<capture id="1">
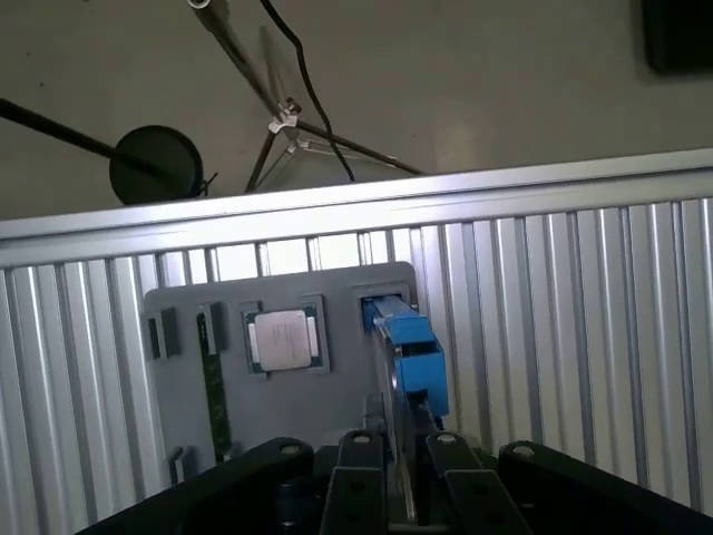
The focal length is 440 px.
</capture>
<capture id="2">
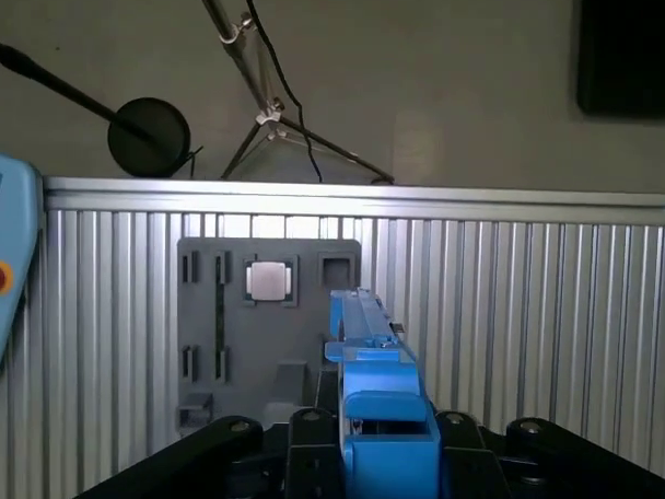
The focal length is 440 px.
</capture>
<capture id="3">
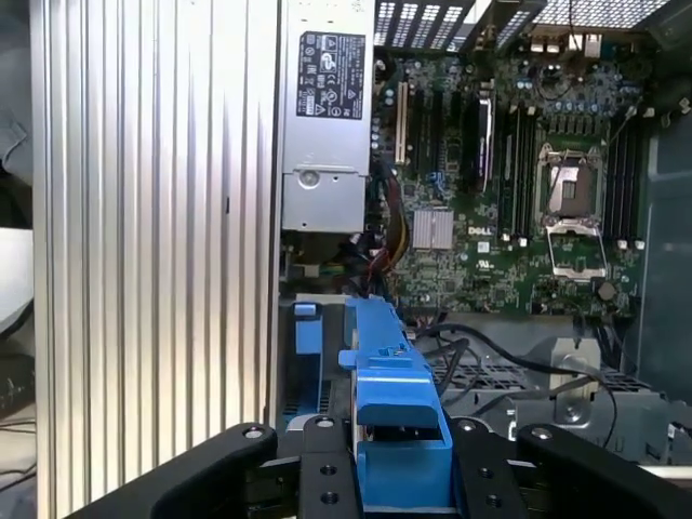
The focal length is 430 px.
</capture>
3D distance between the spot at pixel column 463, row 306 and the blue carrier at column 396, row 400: 41.3 centimetres.
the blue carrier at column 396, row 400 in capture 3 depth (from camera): 10.6 centimetres.
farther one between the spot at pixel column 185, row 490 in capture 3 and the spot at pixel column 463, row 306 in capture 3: The spot at pixel column 463, row 306 in capture 3.
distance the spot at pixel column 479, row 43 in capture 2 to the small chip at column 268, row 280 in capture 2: 123.2 centimetres.
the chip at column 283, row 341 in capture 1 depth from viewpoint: 31.9 centimetres.
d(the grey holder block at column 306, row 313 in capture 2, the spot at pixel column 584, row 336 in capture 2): 32.8 centimetres.
